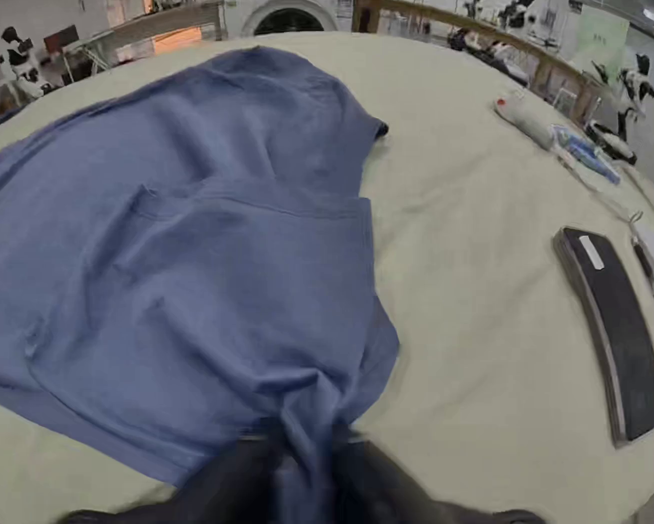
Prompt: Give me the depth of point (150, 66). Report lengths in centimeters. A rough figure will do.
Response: 52 cm.

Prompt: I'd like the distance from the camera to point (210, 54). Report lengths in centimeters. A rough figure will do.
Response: 52 cm.

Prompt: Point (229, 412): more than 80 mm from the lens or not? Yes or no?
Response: Yes.

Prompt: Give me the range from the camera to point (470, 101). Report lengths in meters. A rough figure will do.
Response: 0.35 m.

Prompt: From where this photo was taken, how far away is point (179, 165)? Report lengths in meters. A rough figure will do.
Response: 0.21 m.

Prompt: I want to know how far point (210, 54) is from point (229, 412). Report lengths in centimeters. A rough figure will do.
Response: 73 cm.

